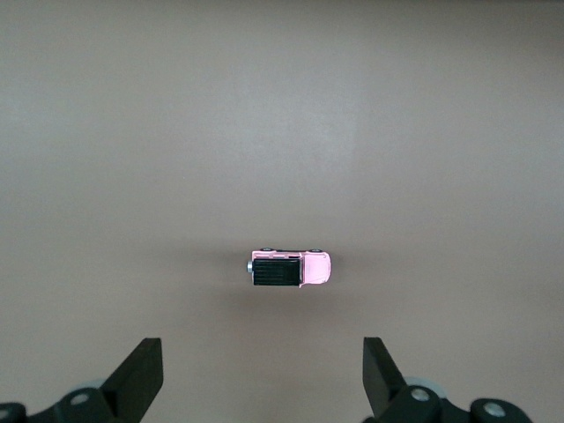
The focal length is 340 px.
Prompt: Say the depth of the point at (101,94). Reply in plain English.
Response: From the lens, the point at (101,94) is about 54.1 centimeters away.

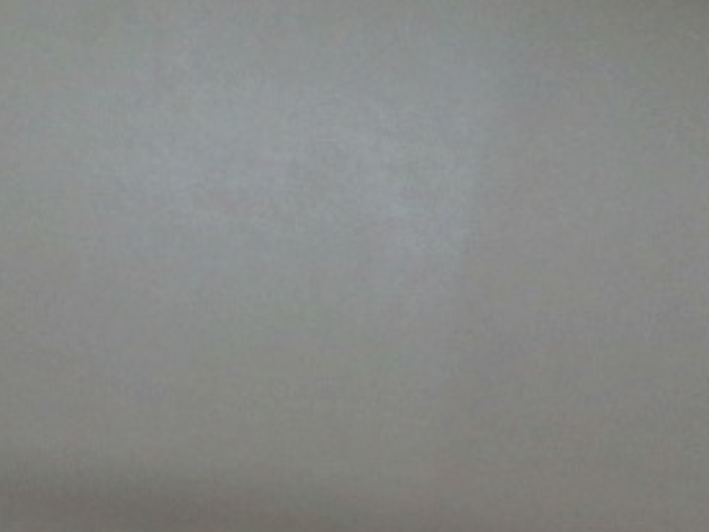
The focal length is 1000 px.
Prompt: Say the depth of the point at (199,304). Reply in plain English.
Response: From the lens, the point at (199,304) is about 58.3 centimeters away.

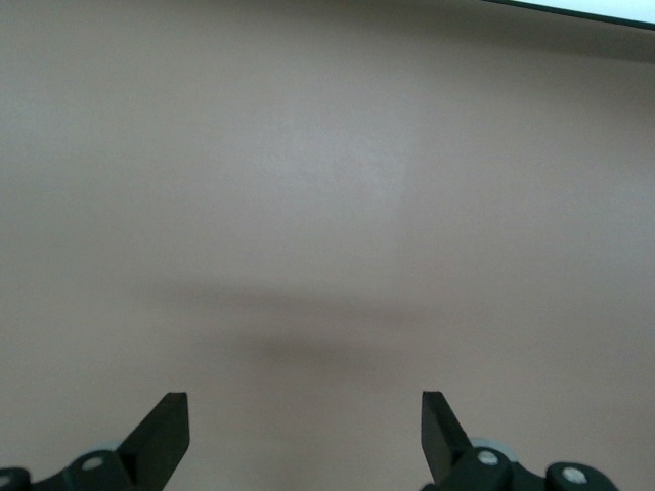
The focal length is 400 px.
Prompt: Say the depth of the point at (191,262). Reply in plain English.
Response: From the lens, the point at (191,262) is about 59.1 centimeters away.

